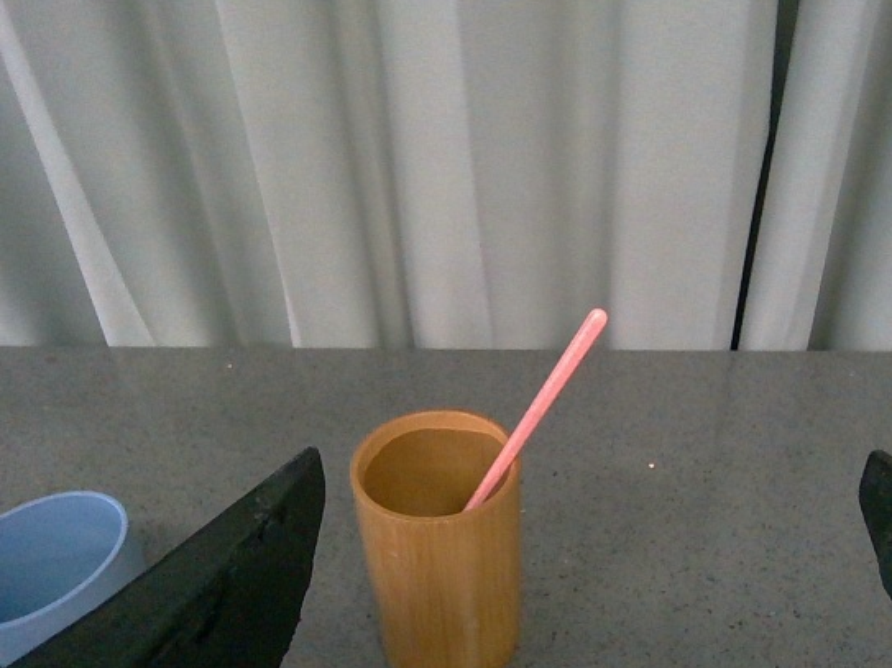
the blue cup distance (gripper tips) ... 35.7 cm
